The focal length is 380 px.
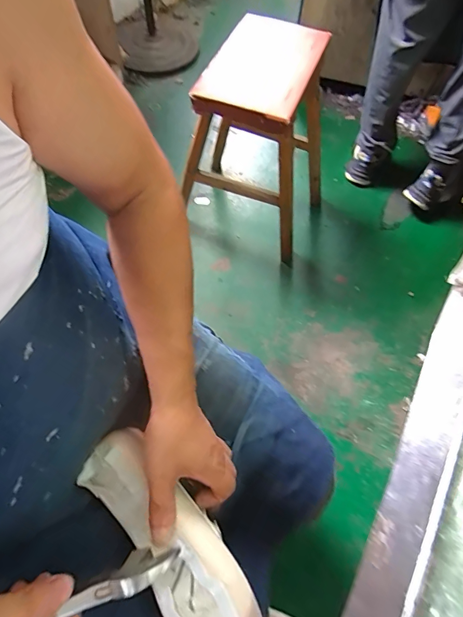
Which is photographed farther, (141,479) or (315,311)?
(315,311)

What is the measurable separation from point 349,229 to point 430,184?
28.6 cm

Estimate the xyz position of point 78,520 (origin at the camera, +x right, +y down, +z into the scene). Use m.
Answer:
(-0.151, 0.207, 0.385)

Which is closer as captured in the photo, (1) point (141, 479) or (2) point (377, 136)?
(1) point (141, 479)

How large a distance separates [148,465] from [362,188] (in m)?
1.280

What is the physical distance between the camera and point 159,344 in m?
0.379

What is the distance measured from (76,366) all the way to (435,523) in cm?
29.7

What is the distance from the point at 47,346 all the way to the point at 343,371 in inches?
34.92

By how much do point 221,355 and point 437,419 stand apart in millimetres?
262

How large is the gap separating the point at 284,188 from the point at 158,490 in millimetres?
818

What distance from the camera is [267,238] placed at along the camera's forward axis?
48.60 inches

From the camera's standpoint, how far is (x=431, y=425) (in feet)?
1.071

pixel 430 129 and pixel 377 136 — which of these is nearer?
pixel 377 136

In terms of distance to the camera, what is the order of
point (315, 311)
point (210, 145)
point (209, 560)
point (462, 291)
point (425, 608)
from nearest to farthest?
point (425, 608) < point (209, 560) < point (462, 291) < point (315, 311) < point (210, 145)

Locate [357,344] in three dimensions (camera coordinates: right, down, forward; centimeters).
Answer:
(35.7, 10.1, 108.4)

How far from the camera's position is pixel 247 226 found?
126.8 centimetres

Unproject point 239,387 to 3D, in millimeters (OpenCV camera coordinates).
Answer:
(11, 101, 492)

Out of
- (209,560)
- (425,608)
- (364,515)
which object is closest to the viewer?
(425,608)

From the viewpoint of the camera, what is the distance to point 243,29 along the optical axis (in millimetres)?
947

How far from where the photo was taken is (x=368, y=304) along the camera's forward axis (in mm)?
1160

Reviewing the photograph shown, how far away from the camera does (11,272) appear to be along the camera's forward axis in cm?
24.5

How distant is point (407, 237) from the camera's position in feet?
4.173

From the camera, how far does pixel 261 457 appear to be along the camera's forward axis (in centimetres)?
47.6
